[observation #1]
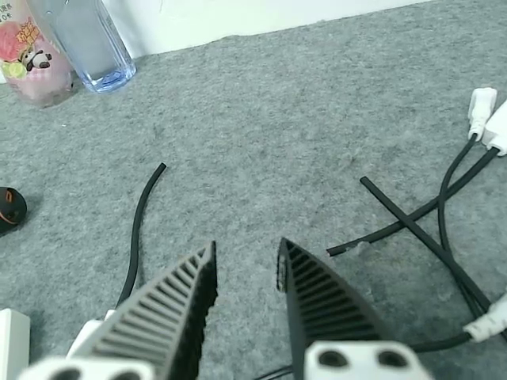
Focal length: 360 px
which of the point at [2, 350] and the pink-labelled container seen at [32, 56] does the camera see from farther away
pink-labelled container seen at [32, 56]
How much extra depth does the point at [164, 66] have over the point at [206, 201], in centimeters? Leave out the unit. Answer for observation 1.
15.3
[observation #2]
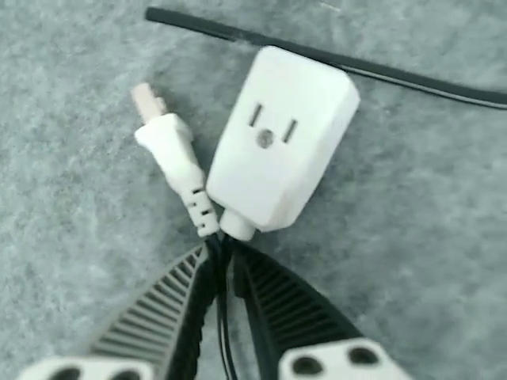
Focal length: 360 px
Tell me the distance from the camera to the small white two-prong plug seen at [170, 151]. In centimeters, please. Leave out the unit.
11.7
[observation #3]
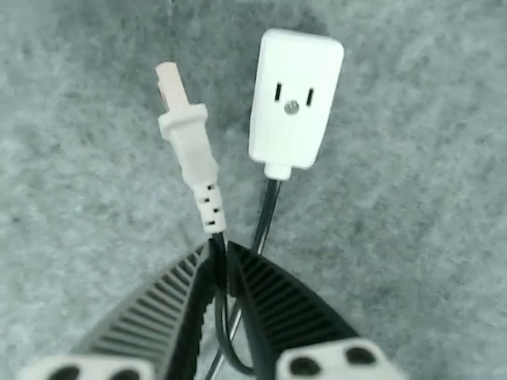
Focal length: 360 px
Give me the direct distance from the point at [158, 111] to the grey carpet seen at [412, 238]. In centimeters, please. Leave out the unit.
13.8
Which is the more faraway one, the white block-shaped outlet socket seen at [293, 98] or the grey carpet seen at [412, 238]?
grey carpet
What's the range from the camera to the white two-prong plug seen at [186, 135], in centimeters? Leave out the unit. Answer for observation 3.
11.2
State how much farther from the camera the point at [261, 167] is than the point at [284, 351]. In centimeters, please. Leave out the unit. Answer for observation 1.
9.0
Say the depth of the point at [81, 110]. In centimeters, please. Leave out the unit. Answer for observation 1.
39.2
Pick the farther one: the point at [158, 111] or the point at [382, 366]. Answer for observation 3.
point at [158, 111]
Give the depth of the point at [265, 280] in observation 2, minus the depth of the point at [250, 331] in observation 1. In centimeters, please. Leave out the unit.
-9.2
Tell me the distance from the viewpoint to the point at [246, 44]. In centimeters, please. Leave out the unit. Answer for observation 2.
13.1
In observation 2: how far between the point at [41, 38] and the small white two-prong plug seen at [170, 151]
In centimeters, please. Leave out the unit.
8.3
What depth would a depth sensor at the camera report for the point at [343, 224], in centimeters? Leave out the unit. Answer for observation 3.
17.9
